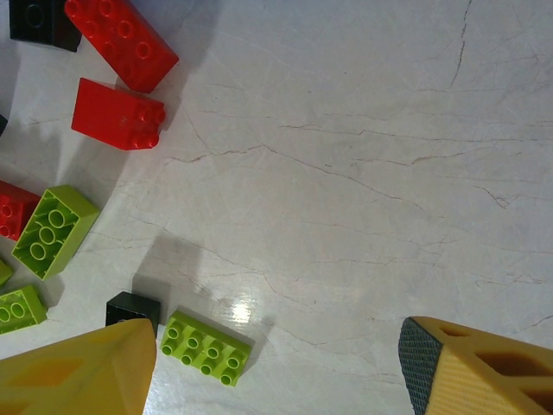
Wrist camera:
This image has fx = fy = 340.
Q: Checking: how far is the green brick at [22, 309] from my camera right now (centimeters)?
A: About 27.6 centimeters.
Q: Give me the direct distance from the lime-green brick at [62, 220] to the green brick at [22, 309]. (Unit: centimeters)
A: About 9.9 centimeters.
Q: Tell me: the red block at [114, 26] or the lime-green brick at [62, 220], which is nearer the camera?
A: The red block.
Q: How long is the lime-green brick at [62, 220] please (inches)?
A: About 2.7 inches.
